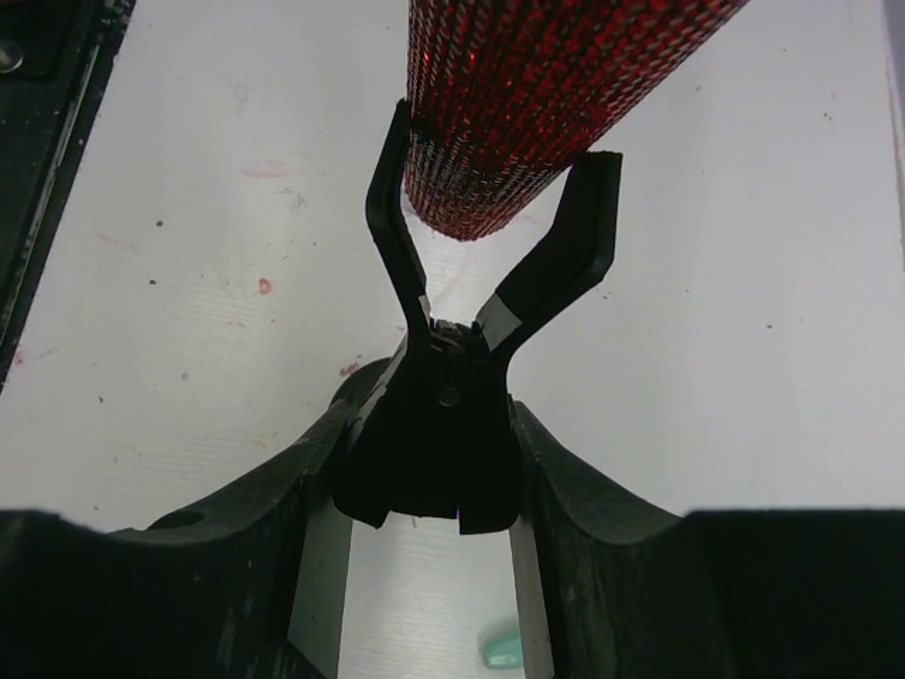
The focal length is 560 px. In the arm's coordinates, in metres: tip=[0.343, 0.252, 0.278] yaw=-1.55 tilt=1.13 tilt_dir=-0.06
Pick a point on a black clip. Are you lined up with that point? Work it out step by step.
Black clip: at (439, 439)
Going straight down, the gripper lands at: (433, 415)
Gap right in the picture ≈ -0.002 m
Gap up in the picture ≈ -0.009 m
Picture right, in the arm's axes = (cos(yaw), sin(yaw)) = (cos(-1.55), sin(-1.55)) = (0.021, -1.000)
Picture up, in the arm's axes = (-sin(yaw), cos(yaw)) = (1.000, 0.021)
Move = gap right × picture right + gap up × picture up = -0.002 × (0.021, -1.000) + (-0.009) × (1.000, 0.021) = (-0.009, 0.002) m
Target = tip + move = (0.343, 0.252) + (-0.009, 0.002) = (0.334, 0.254) m
Length of the move = √((-0.009)² + 0.002²) = 0.009 m
Lined up (within 0.02 m)? 0.009 < 0.02, so yes
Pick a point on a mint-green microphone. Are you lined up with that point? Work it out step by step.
Mint-green microphone: at (502, 648)
Going straight down, the gripper lands at: (433, 415)
Gap right in the picture ≈ 0.071 m
Gap up in the picture ≈ -0.122 m
Picture right, in the arm's axes = (cos(yaw), sin(yaw)) = (cos(-1.55), sin(-1.55)) = (0.021, -1.000)
Picture up, in the arm's axes = (-sin(yaw), cos(yaw)) = (1.000, 0.021)
Move = gap right × picture right + gap up × picture up = 0.071 × (0.021, -1.000) + (-0.122) × (1.000, 0.021) = (-0.121, -0.074) m
Target = tip + move = (0.343, 0.252) + (-0.121, -0.074) = (0.222, 0.178) m
Length of the move = √((-0.121)² + (-0.074)²) = 0.142 m
Lined up (within 0.02 m)? 0.142 ≥ 0.02, so no
